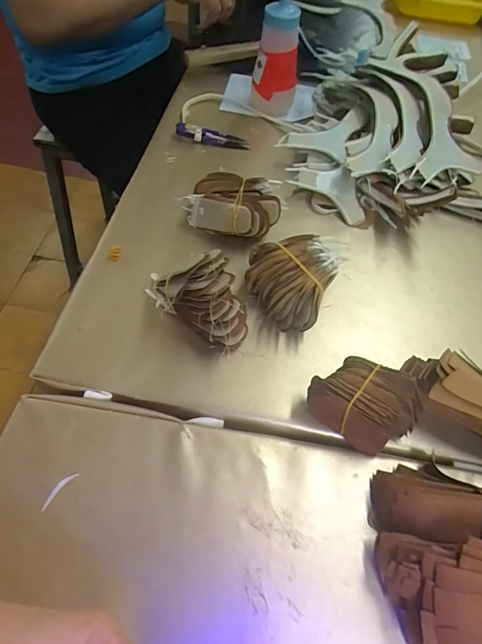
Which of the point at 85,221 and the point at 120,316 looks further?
the point at 85,221

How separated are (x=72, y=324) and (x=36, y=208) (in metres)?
1.054

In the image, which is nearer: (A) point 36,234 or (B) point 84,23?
(B) point 84,23

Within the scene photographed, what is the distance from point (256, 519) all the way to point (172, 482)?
0.231ft

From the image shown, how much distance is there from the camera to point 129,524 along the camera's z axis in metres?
0.295

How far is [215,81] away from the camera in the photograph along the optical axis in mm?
566

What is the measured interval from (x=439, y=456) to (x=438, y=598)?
0.125 meters

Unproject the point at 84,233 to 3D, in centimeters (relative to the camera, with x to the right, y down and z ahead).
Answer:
(-50.4, -28.7, 128.9)

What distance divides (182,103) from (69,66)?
0.748ft

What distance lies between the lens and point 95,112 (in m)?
0.676

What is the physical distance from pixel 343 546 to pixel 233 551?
0.082 meters

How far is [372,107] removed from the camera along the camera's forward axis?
487 mm

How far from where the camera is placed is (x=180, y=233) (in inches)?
17.42

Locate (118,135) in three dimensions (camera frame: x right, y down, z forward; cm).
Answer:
(-23.1, -35.2, 74.9)

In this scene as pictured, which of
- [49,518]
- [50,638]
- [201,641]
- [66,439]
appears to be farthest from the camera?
[66,439]

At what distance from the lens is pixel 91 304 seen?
39.1 cm

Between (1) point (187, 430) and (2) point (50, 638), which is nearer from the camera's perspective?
(2) point (50, 638)

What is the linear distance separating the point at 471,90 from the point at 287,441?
0.619m

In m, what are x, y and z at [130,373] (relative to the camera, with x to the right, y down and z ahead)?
(-0.100, 0.046, 0.360)

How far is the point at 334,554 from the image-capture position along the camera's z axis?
29.1 centimetres

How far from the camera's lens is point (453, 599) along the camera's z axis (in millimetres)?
234

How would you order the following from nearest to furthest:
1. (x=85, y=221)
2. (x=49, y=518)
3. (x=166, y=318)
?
(x=49, y=518) → (x=166, y=318) → (x=85, y=221)

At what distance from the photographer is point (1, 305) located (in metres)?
1.109
